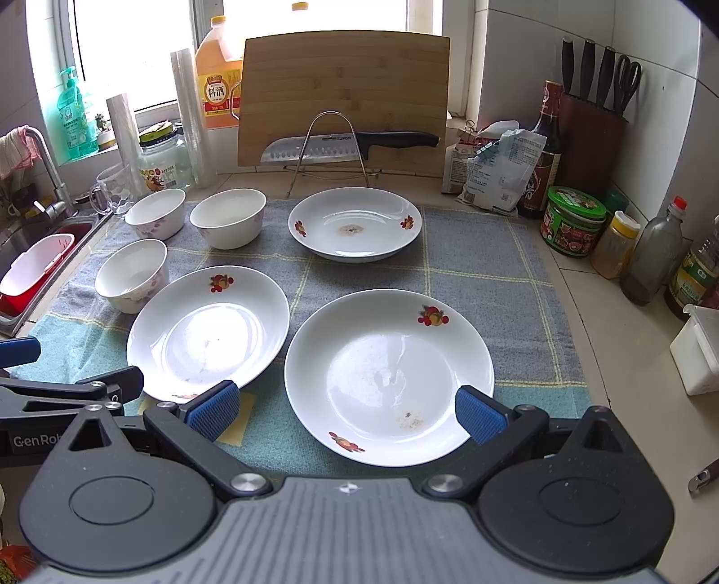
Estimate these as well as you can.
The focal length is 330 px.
<question>Give a pixel on the knife block, and its distance along the optical axis in millimetres.</question>
<answer>(591,130), 369 mm</answer>
